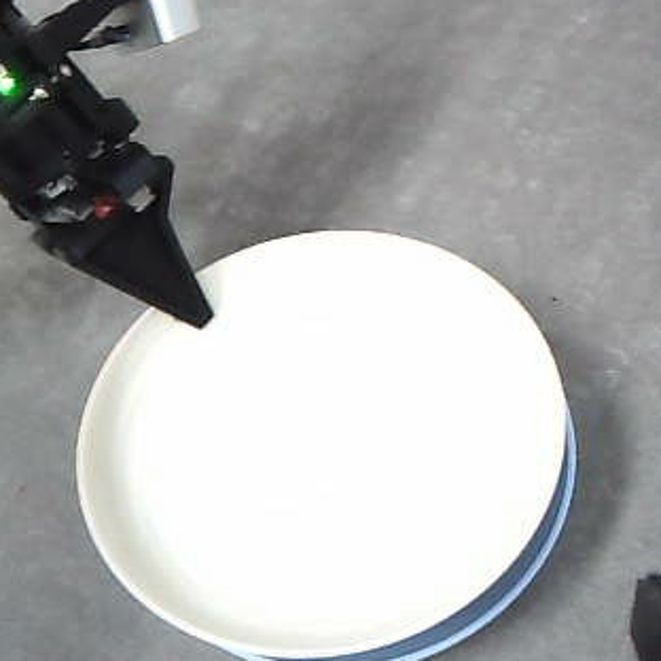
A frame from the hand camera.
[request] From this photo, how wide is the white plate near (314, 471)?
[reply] The white plate near (314, 471) is approximately 20 centimetres in width.
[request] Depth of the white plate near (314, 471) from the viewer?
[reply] The white plate near (314, 471) is at a depth of 42 centimetres.
